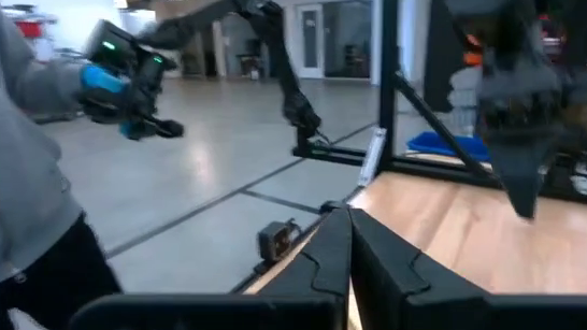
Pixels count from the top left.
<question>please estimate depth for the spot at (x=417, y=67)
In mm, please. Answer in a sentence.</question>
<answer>The estimated depth of the spot at (x=417, y=67) from the camera is 4949mm.</answer>
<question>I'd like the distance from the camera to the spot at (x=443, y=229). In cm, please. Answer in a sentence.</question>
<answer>From where the picture was taken, the spot at (x=443, y=229) is about 58.2cm away.</answer>
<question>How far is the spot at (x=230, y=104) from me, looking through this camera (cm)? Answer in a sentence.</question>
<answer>Along the camera's viewing axis, the spot at (x=230, y=104) is 564.0cm out.</answer>
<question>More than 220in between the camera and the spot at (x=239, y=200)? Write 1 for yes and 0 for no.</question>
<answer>0</answer>
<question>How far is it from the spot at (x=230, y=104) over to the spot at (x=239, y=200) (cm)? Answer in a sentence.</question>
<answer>The distance of the spot at (x=230, y=104) from the spot at (x=239, y=200) is about 325.9cm.</answer>
